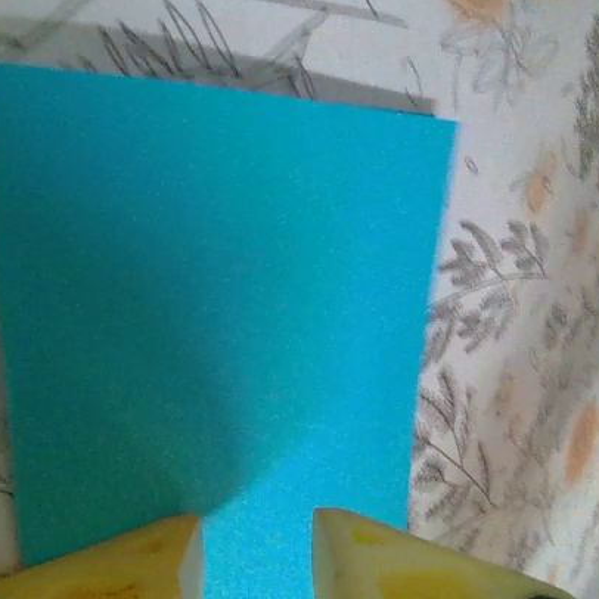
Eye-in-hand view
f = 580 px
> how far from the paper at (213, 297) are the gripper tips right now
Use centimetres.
4.0
